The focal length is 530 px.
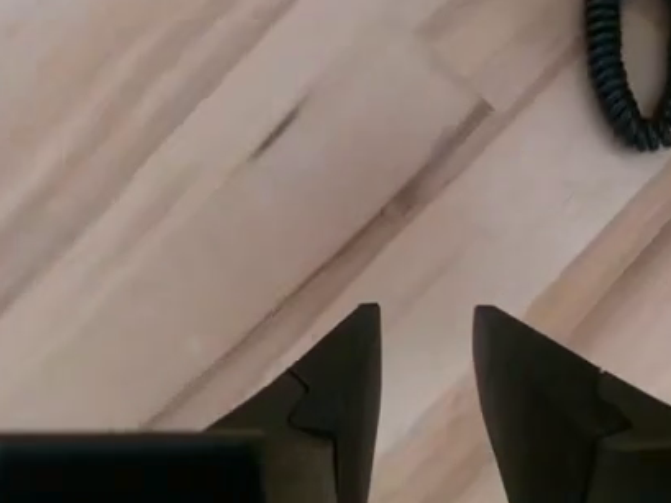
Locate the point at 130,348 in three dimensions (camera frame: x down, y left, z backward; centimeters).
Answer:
(2.9, 6.1, -16.5)

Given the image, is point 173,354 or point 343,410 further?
point 173,354

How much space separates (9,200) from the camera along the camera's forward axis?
16.3 cm

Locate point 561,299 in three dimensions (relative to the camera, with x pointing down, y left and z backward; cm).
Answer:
(1.4, -6.9, -15.6)

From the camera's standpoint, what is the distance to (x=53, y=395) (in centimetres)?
16.7

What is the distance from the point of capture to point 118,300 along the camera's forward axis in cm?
16.4

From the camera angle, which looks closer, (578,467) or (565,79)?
(578,467)

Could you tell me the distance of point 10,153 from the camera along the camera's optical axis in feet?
0.532

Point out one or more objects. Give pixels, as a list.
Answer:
- coil ring (645,40)

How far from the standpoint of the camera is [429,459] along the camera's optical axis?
0.534ft

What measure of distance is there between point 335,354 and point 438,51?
10.8 centimetres

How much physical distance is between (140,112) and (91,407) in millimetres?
90

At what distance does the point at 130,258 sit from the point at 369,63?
0.091m

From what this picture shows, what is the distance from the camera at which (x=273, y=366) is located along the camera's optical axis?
0.163m

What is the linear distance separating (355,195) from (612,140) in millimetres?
79

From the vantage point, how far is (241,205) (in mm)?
159

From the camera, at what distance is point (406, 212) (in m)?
0.157
